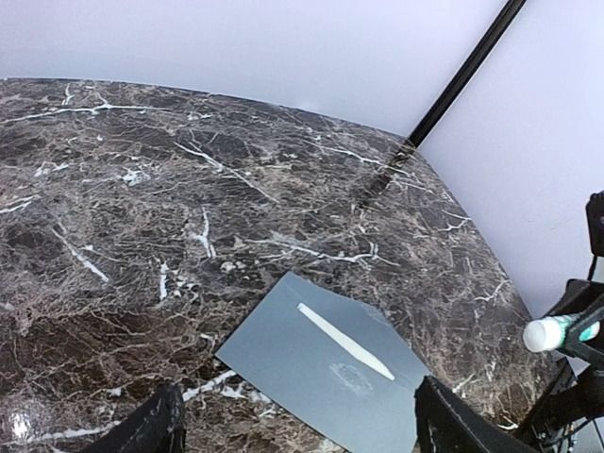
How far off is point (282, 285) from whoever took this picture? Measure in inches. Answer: Approx. 13.0 inches
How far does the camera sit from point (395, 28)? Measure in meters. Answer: Approx. 0.593 meters
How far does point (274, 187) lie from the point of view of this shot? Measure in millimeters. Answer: Approx. 447 millimeters
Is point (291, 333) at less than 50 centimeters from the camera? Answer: Yes
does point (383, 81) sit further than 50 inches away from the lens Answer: No
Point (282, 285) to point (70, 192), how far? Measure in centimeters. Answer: Approx. 25.5 centimeters
